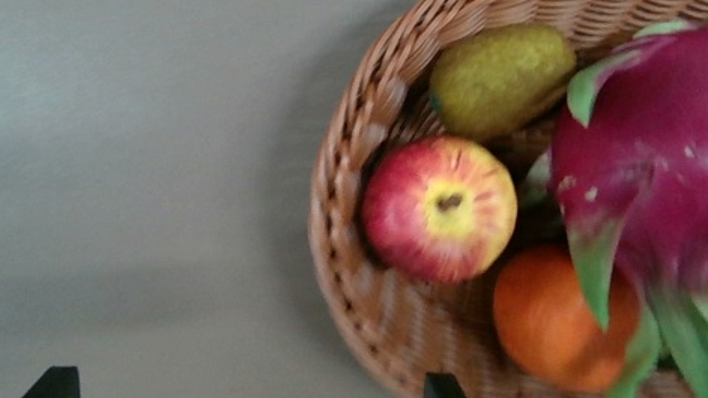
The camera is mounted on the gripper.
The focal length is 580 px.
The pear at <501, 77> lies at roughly 0.262m from the camera.
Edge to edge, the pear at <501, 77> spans 0.066m.
